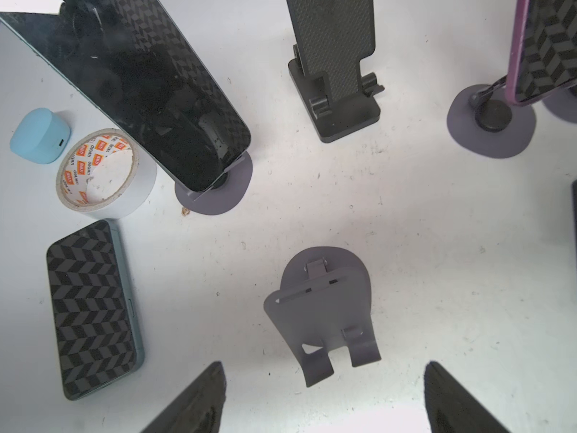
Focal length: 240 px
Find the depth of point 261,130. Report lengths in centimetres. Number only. 30
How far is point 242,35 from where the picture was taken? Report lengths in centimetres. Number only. 36
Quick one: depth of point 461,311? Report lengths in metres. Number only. 0.18
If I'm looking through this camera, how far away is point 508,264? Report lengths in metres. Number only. 0.19
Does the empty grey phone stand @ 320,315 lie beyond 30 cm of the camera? Nope.
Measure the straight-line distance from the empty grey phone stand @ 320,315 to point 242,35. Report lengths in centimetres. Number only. 37
